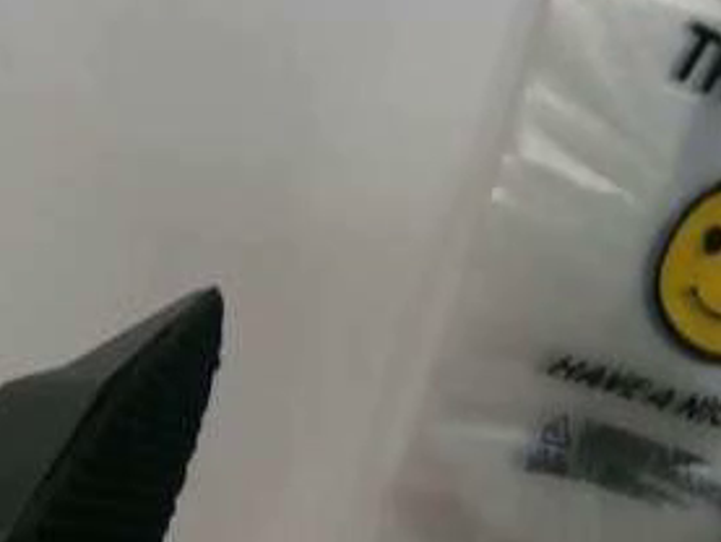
point (272, 212)-point (337, 530) closer to camera = point (272, 212)
measured distance point (454, 431) to point (331, 306) (m) = 0.090
camera depth of point (331, 306) (m) = 0.494
point-to-point distance point (391, 433)–point (251, 306) (m) = 0.105
depth to point (251, 306) (m) = 0.494
point (391, 433) or point (459, 32) nearer camera = point (459, 32)
point (454, 431) range from camera (m) = 0.493
